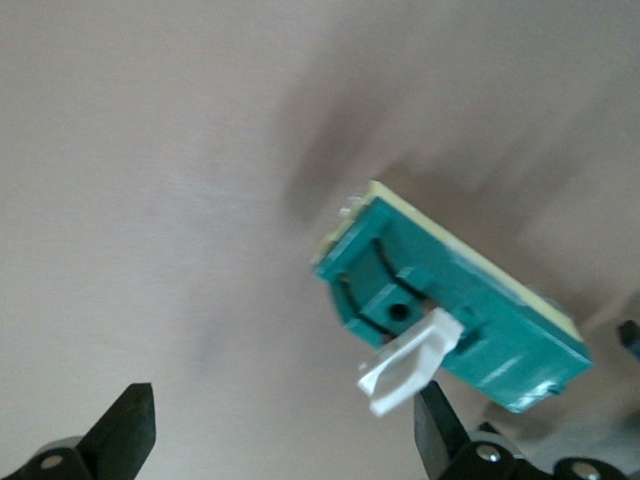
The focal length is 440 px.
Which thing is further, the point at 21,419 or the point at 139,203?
the point at 21,419

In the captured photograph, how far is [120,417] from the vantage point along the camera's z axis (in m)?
0.125

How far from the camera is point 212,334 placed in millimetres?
243

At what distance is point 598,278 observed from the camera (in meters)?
0.200

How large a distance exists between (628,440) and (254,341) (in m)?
0.210

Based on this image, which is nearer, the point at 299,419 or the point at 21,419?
the point at 299,419

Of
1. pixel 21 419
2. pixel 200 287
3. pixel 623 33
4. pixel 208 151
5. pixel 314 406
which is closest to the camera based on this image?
pixel 623 33

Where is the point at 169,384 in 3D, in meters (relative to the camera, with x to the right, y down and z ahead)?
(-0.091, 0.088, 0.267)

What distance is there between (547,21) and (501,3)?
0.69 inches

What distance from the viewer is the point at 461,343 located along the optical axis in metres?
0.185

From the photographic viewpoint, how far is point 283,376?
252 mm

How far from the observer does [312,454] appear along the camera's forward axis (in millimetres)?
281

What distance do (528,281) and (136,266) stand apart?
0.193 m

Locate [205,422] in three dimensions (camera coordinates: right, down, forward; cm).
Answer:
(-7.2, 11.5, 27.9)

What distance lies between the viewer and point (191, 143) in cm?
19.2

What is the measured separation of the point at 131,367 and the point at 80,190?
11.4 cm

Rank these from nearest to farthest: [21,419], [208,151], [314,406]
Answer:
[208,151] < [314,406] < [21,419]

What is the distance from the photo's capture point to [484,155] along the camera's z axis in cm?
18.0

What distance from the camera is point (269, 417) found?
269 millimetres

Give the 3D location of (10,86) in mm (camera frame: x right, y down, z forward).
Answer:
(-137, -68, 190)

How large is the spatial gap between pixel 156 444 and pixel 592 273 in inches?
10.98

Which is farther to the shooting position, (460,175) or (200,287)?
(200,287)

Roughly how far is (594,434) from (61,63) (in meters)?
0.324
